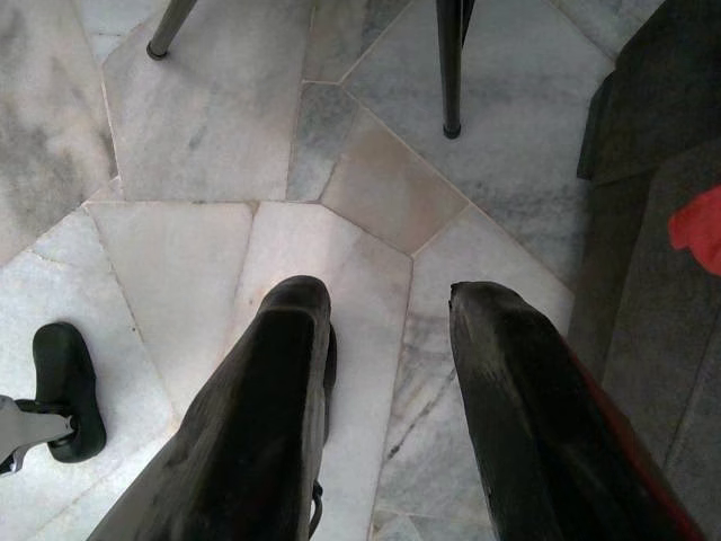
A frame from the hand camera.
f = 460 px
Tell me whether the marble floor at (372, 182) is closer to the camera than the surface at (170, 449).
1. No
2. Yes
1.
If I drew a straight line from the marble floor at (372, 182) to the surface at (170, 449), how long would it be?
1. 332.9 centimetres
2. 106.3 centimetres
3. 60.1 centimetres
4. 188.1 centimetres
3.
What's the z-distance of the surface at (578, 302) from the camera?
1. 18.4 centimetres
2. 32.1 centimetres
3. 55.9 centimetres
3.
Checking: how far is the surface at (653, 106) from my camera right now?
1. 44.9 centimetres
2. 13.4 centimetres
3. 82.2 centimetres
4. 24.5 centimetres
1.
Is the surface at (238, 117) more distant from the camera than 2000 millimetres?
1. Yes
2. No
2.
